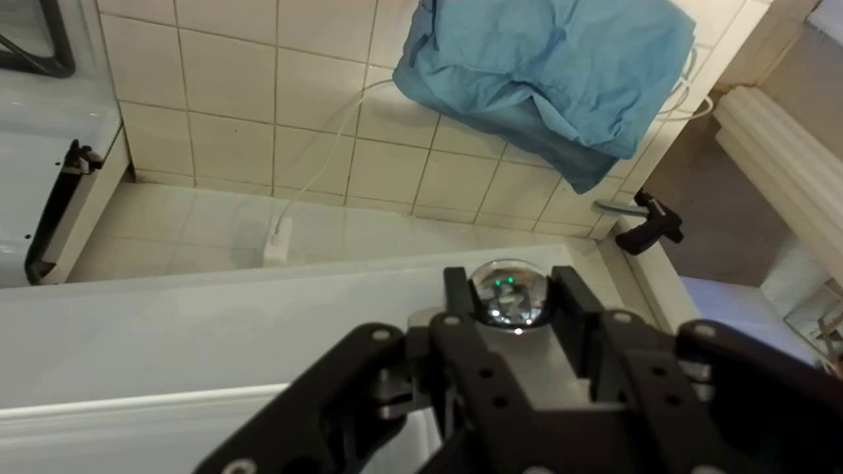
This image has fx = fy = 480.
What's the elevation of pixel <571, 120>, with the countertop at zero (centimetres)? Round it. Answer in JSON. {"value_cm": 8}
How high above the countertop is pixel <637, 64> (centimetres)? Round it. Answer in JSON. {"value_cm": 6}
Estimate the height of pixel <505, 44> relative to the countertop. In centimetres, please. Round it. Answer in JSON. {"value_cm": 6}
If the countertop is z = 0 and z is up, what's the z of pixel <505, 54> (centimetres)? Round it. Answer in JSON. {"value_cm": 6}
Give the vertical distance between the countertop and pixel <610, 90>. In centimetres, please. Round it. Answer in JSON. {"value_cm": 7}
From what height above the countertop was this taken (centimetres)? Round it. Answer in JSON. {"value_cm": 60}
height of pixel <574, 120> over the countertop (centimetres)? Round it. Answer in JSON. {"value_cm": 8}
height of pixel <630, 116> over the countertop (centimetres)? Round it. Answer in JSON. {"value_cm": 8}
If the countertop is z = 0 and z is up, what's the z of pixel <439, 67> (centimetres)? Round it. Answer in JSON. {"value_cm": 8}
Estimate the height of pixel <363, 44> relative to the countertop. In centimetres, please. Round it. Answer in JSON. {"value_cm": 0}
